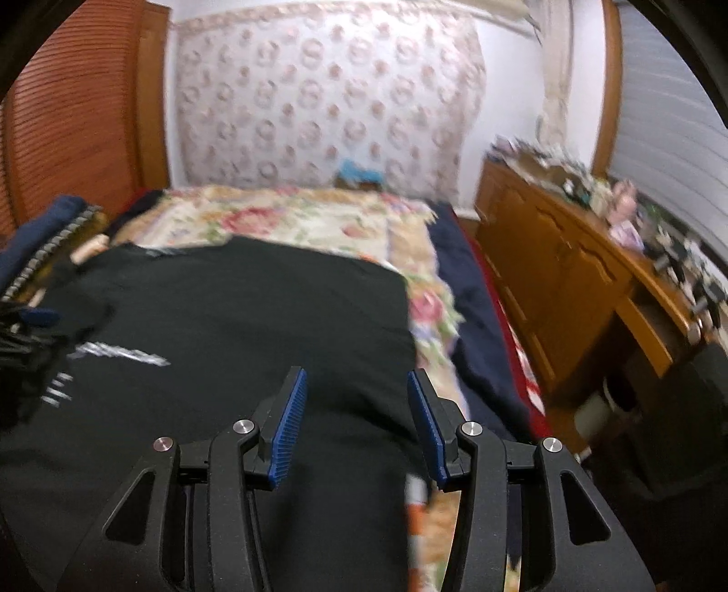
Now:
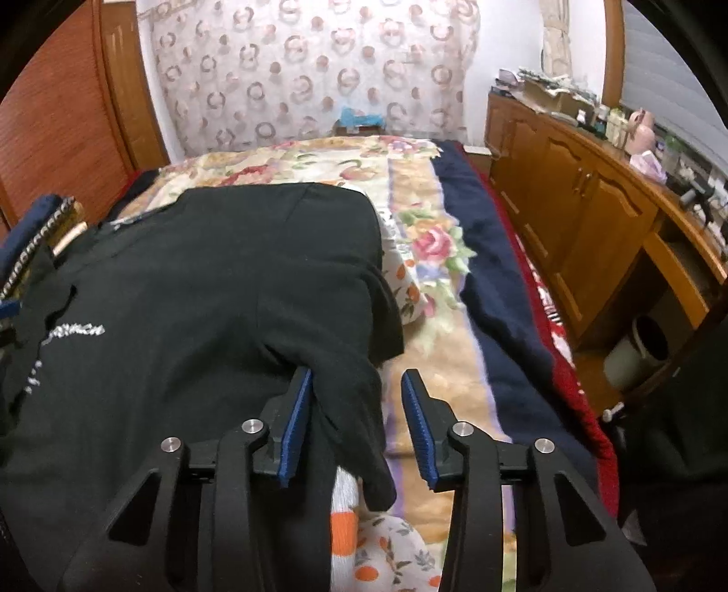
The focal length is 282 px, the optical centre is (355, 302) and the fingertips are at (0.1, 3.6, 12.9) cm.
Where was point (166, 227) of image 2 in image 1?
[208, 268]
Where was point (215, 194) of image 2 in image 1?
[253, 245]
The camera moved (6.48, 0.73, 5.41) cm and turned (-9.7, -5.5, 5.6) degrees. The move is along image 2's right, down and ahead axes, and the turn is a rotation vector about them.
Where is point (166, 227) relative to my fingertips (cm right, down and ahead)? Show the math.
Match in image 1: (208, 268)
Lens distortion: too large to triangulate
Depth by eye: about 23.5 cm
Right of the camera: about -19.5 cm
Down from the camera: about -7.7 cm
From the fingertips = (right, down, depth) - fingertips = (-19.5, -7.7, 23.5) - (0.1, 3.6, 12.9) = (-19.6, -11.3, 10.6) cm
If I closed now, would that point be between the fingertips? no
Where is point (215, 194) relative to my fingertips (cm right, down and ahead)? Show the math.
Match in image 1: (253, 245)
Lens distortion: too large to triangulate
Depth by eye: about 25.8 cm
Right of the camera: about -14.9 cm
Down from the camera: about -11.5 cm
From the fingertips = (right, down, depth) - fingertips = (-14.9, -11.5, 25.8) - (0.1, 3.6, 12.9) = (-15.0, -15.1, 12.9) cm
If I closed now, would that point be between the fingertips? no
